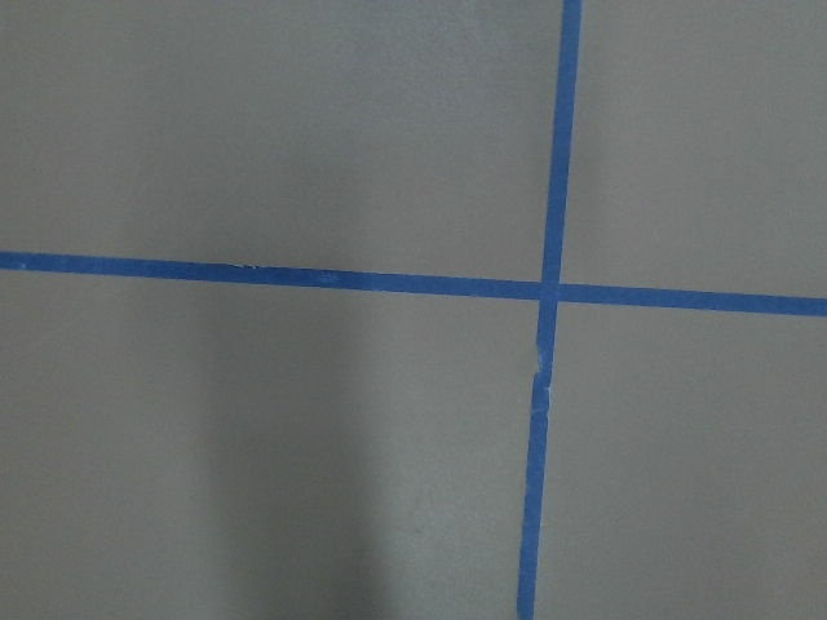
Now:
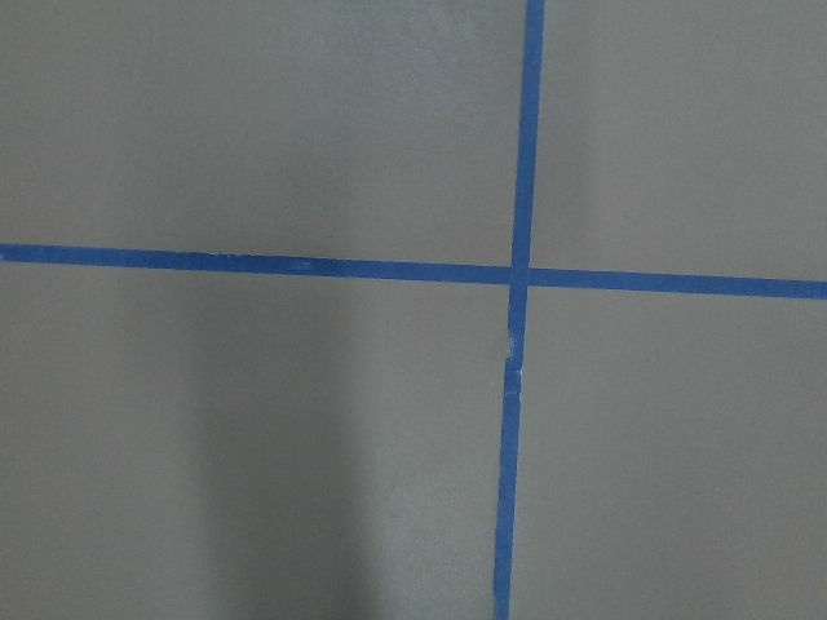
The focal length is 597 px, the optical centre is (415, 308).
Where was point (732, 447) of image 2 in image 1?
[762, 468]
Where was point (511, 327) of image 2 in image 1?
[539, 343]
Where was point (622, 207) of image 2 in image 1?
[656, 222]
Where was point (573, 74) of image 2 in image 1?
[608, 85]
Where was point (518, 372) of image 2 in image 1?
[547, 389]
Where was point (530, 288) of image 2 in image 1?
[560, 304]
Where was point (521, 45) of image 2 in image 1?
[555, 55]
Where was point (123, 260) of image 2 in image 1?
[147, 270]
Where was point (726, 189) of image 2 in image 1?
[764, 205]
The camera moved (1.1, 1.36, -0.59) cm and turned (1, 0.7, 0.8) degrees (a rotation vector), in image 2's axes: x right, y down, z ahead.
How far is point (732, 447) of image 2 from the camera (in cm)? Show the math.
Match in image 1: (762, 468)
Lens distortion: small
Corrected for the turn = (762, 468) rotated by (-1, -0.7, -0.8) degrees = (756, 473)
Disparity in y = 473 - 447 = 26 px
Pixels from centre = 473 - 308 = 165 px
Depth = (focal length × move down - pixels from centre × move ahead) / disparity = (597 × 1.36 - 165 × (-0.59)) / 26 = (811.92 - (-97.35)) / 26 = 909.27 / 26 = 35.0 cm
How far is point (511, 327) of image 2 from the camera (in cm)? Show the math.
Match in image 1: (539, 343)
Lens distortion: small
Corrected for the turn = (539, 343) rotated by (-1, -0.7, -0.8) degrees = (532, 352)
Disparity in y = 352 - 327 = 25 px
Pixels from centre = 352 - 308 = 44 px
Depth = (focal length × move down - pixels from centre × move ahead) / disparity = (597 × 1.36 - 44 × (-0.59)) / 25 = (811.92 - (-25.96)) / 25 = 837.88 / 25 = 33.5 cm
